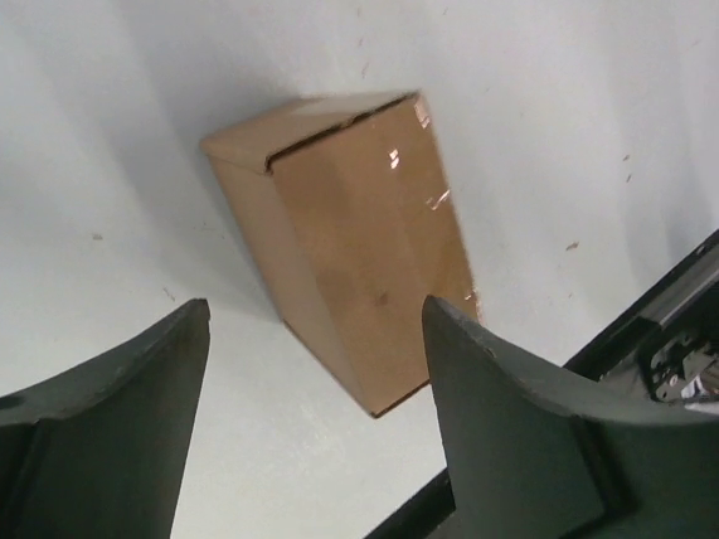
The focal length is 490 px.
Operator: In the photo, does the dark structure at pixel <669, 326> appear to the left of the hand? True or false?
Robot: False.
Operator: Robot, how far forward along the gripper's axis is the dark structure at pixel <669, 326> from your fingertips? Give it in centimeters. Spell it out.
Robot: Fourteen centimetres.
